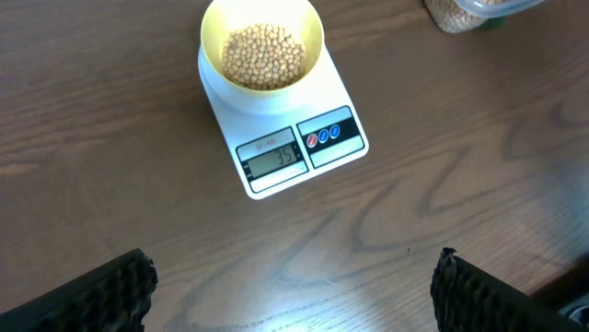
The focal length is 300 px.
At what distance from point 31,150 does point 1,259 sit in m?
0.114

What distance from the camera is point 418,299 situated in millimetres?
339

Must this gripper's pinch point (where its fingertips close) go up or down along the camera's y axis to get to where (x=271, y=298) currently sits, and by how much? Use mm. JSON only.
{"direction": "down", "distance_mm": 109}

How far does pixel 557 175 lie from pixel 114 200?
544 millimetres

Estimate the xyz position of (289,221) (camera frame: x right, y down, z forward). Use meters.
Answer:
(-0.009, 0.063, 0.339)

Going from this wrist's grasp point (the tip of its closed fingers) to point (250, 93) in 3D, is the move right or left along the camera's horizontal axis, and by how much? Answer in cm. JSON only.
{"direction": "left", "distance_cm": 4.3}

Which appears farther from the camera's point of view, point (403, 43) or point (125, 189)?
point (403, 43)

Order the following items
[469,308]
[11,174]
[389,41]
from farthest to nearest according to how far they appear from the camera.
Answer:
1. [389,41]
2. [11,174]
3. [469,308]

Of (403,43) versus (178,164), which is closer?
(178,164)

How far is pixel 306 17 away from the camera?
0.309 m

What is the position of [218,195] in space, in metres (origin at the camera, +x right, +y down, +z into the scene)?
(-0.088, 0.032, 0.336)

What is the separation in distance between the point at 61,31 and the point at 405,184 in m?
0.450

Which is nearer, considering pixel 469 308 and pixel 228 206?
pixel 469 308

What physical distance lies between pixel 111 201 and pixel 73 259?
0.224 feet

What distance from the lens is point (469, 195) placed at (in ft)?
1.211

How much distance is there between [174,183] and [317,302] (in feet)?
0.673

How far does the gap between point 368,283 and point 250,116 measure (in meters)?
0.229

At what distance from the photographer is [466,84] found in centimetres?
39.9

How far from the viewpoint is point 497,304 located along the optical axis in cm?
7.1

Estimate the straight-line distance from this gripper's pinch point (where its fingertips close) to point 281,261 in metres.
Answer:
0.246

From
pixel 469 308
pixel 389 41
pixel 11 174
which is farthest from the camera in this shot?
pixel 389 41

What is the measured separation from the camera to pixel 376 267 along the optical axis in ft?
1.116

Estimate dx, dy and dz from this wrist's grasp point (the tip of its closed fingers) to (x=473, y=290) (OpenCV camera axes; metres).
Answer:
(0.049, 0.000, -0.015)

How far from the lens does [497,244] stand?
361 mm

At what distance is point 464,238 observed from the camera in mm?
358

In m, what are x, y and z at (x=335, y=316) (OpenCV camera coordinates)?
(0.042, 0.164, 0.326)

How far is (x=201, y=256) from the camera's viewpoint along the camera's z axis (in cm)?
32.2
